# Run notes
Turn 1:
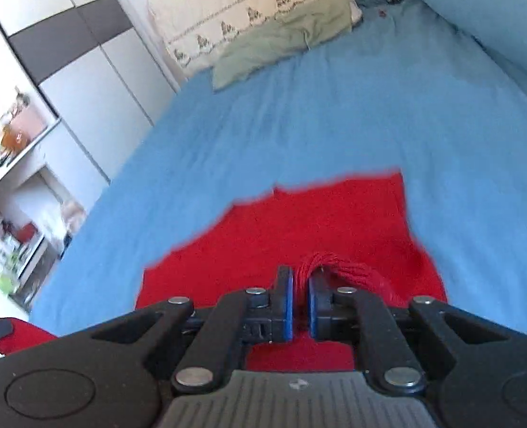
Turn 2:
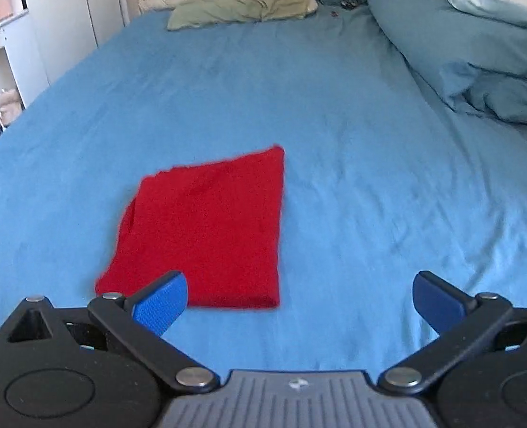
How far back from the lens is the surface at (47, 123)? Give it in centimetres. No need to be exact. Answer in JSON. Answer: {"estimate_cm": 85}
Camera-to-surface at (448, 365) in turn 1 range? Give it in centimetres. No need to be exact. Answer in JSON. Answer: {"estimate_cm": 6}
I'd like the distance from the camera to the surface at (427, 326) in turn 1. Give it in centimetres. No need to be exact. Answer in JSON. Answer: {"estimate_cm": 7}
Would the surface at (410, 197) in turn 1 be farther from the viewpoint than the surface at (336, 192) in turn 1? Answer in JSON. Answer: {"estimate": false}
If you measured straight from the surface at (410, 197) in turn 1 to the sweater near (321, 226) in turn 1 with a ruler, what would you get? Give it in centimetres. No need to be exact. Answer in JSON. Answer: {"estimate_cm": 13}
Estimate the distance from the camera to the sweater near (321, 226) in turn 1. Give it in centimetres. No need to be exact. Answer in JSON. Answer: {"estimate_cm": 48}
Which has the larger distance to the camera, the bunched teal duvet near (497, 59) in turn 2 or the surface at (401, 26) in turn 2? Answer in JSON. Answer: {"estimate": "surface at (401, 26) in turn 2"}
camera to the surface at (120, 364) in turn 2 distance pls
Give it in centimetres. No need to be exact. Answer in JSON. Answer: {"estimate_cm": 6}
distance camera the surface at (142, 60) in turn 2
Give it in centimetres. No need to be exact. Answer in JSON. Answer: {"estimate_cm": 116}
